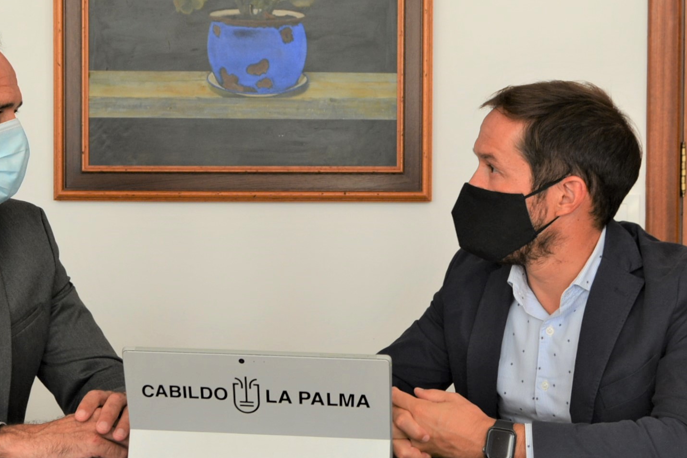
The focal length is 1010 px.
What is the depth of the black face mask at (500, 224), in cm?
133.0
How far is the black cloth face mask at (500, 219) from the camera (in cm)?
133.0
